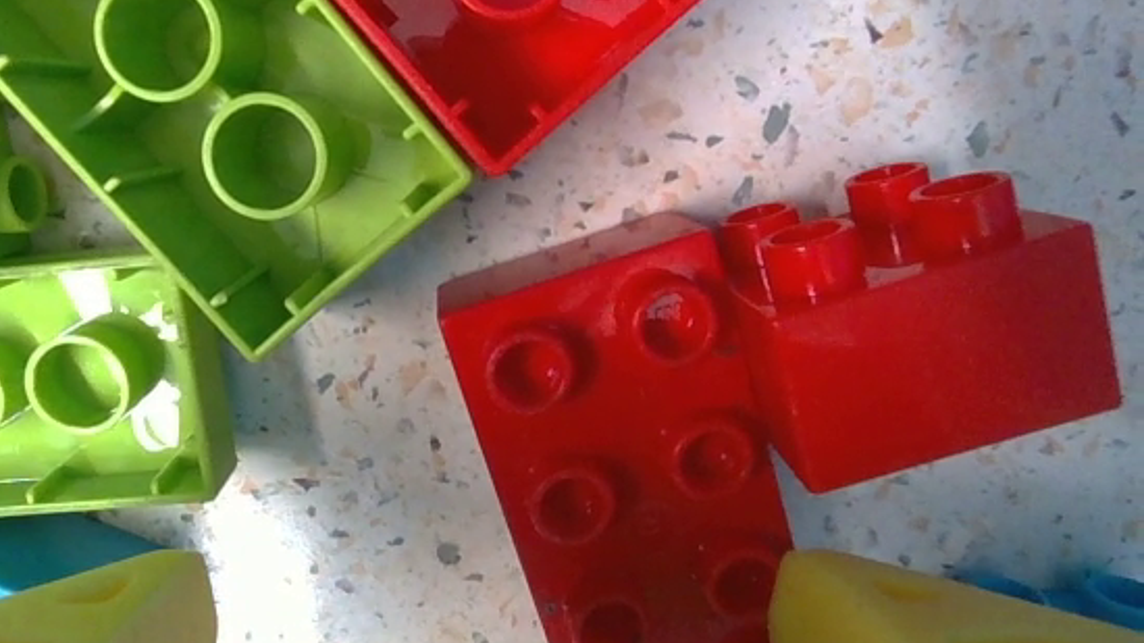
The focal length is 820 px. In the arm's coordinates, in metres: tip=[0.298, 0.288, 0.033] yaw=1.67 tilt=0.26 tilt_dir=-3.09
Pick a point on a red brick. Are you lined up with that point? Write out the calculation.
Red brick: at (614, 508)
Spot straight below the gripper: (490, 499)
Gap right in the picture ≈ 0.014 m
Gap up in the picture ≈ 0.009 m
Picture right, in the arm's axes = (cos(yaw), sin(yaw)) = (cos(1.67), sin(1.67)) = (-0.099, 0.995)
Picture up, in the arm's axes = (-sin(yaw), cos(yaw)) = (-0.995, -0.099)
Move = gap right · picture right + gap up · picture up = 0.014 · (-0.099, 0.995) + 0.009 · (-0.995, -0.099) = (-0.010, 0.013) m
New position = tip + move = (0.298, 0.288) + (-0.010, 0.013) = (0.288, 0.301) m
Length of the move = √((-0.010)² + 0.013²) = 0.016 m
Lined up (within 0.02 m)? 0.016 < 0.02, so yes
